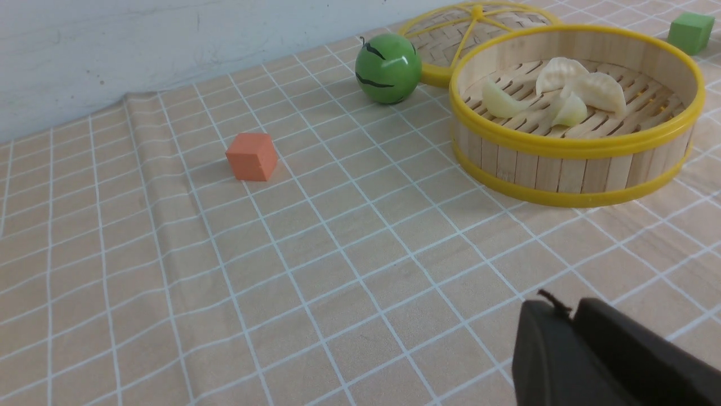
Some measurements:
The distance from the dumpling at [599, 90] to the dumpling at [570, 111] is 3.9 cm.
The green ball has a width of 7.5 cm.
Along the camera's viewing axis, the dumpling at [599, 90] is 46.8 cm out.
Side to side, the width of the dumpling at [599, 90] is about 3.1 cm.
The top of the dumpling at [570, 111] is 5.2 cm above the work surface.
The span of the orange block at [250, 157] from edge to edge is 5.2 cm.
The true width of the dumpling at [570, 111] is 3.2 cm.
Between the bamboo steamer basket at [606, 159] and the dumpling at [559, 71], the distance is 14.7 cm.
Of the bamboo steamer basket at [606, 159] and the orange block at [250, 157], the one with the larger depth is the orange block.
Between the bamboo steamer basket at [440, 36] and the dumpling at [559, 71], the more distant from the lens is the bamboo steamer basket.
